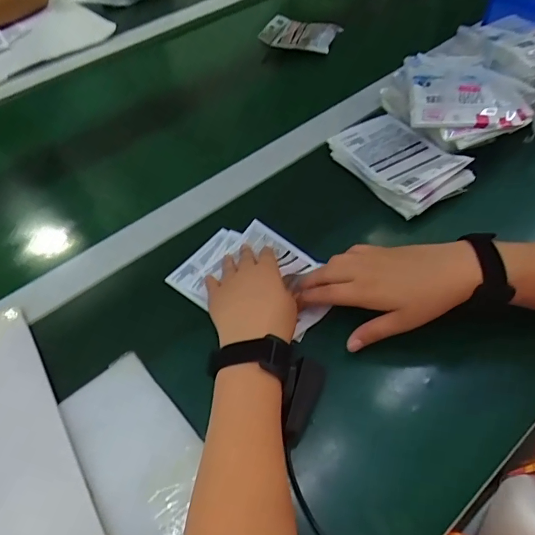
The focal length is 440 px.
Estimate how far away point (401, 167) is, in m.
0.553
